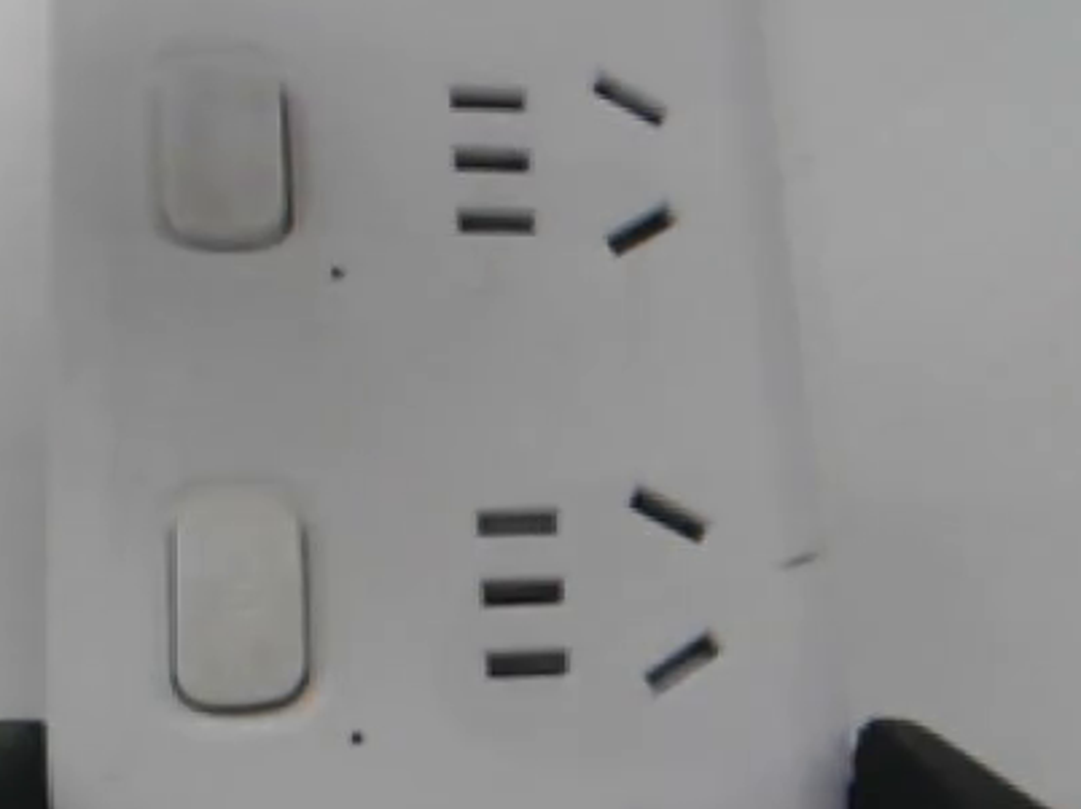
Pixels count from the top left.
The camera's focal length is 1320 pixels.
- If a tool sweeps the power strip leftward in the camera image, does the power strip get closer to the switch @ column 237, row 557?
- Yes.
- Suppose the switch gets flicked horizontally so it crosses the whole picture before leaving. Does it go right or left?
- Right.
